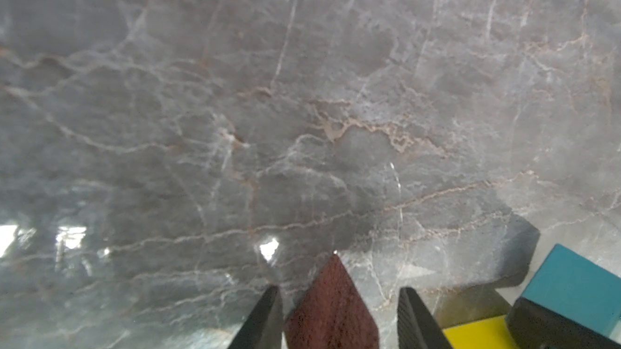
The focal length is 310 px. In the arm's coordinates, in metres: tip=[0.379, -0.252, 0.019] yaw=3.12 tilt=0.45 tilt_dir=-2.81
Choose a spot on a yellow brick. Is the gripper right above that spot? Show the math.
Yellow brick: pixel (484, 346)
Where the gripper would land: (335, 305)
Offset right in the image ≈ 0.060 m
Offset up in the image ≈ -0.038 m
Image right, in the arm's axes = (cos(yaw), sin(yaw)) = (cos(3.12), sin(3.12)) = (-1.000, 0.022)
Image up, in the arm's axes = (-sin(yaw), cos(yaw)) = (-0.022, -1.000)
Move = offset right * image right + offset up * image up = 0.060 * (-1.000, 0.022) + (-0.038) * (-0.022, -1.000) = (-0.059, 0.039) m
Goal = tip + move = (0.379, -0.252) + (-0.059, 0.039) = (0.320, -0.213) m
Distance to move = sqrt((-0.059)^2 + 0.039^2) = 0.071 m
Lined up (within 0.02 m)? 0.071 >= 0.02, so no
